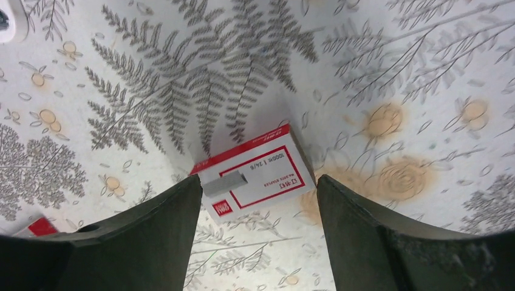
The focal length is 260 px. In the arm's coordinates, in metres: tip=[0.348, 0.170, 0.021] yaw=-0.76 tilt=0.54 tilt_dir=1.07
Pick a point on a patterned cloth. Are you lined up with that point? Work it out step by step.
Patterned cloth: at (144, 84)
Going straight down, the gripper lands at: (259, 177)
Offset right in the picture ~ -0.071 m
Offset up in the picture ~ 0.051 m
Picture right, in the arm's axes = (cos(yaw), sin(yaw)) = (cos(-0.76), sin(-0.76)) = (0.725, -0.689)
Picture up, in the arm's axes = (-sin(yaw), cos(yaw)) = (0.689, 0.725)
Move = offset right * picture right + offset up * picture up = -0.071 * (0.725, -0.689) + 0.051 * (0.689, 0.725) = (-0.016, 0.086) m
New position = tip + move = (0.348, 0.170) + (-0.016, 0.086) = (0.332, 0.256) m
Distance to move = sqrt((-0.016)**2 + 0.086**2) = 0.087 m
Lined up (within 0.02 m)? 0.087 >= 0.02, so no
